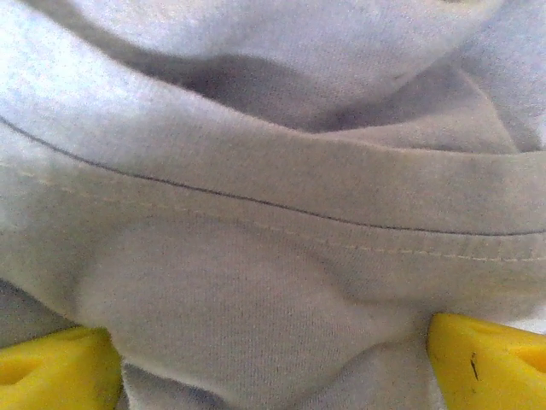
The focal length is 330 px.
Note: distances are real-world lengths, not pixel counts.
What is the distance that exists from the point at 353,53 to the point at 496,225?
5.6cm

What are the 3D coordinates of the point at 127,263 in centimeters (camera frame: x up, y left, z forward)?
(-1.4, 3.4, 7.7)

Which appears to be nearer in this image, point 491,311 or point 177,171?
point 177,171

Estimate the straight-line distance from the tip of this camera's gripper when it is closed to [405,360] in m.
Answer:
0.04

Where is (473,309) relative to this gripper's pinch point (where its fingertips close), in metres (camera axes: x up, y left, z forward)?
(0.006, -0.055, 0.001)

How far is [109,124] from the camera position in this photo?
0.07 m

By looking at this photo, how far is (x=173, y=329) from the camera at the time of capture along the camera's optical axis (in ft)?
0.25

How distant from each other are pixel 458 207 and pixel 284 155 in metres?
0.05

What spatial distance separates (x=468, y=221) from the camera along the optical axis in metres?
0.08

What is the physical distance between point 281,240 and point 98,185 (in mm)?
43

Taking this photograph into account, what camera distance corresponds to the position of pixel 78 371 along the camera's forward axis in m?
0.07

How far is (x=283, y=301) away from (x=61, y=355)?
49 mm

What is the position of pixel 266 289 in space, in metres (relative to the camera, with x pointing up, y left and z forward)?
(-0.020, 0.002, 0.078)

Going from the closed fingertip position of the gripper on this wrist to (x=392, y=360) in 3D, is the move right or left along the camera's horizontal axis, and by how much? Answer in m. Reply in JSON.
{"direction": "right", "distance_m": 0.031}

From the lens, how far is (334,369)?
0.09m

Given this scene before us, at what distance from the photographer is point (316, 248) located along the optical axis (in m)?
0.08

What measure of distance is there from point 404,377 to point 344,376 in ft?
0.06

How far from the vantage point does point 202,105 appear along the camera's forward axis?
0.236 ft

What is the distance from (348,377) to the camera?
3.47 inches

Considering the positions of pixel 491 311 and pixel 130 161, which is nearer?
pixel 130 161

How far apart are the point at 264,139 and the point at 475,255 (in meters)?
0.06

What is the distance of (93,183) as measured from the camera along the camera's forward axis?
0.232ft

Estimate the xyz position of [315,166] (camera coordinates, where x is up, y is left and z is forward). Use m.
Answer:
(0.009, -0.009, 0.077)
